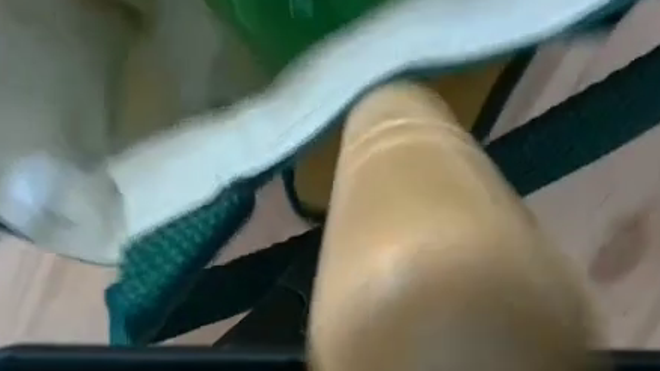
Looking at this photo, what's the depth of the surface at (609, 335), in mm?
225 millimetres from the camera.
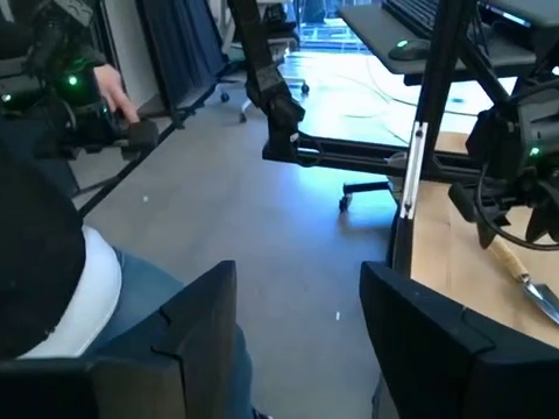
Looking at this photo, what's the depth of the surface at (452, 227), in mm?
569 millimetres from the camera.
